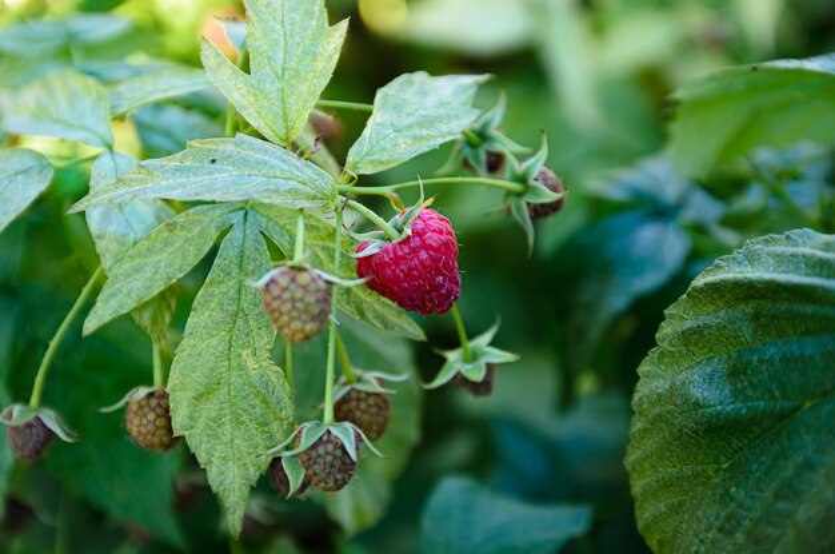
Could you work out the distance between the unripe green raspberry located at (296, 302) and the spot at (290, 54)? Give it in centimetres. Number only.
5.6
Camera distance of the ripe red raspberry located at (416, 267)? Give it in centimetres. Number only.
26.5
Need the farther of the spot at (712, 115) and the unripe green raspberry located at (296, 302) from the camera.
spot at (712, 115)
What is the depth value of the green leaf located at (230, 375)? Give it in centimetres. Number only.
26.6
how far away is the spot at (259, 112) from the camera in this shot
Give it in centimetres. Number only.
27.2
